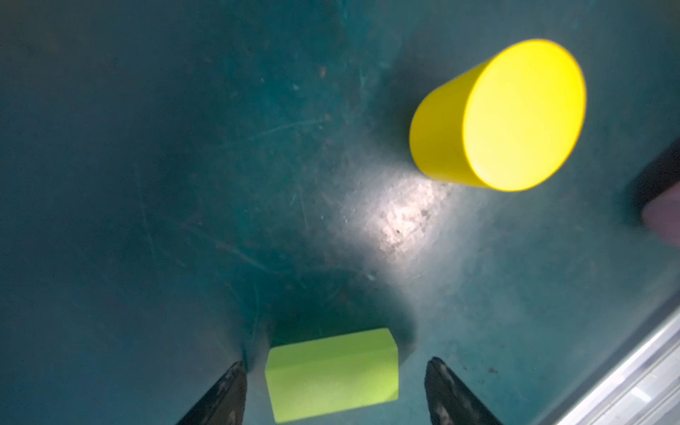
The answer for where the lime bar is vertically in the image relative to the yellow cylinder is down.
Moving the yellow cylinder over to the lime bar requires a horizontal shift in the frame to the left.
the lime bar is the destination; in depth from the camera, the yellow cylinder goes farther
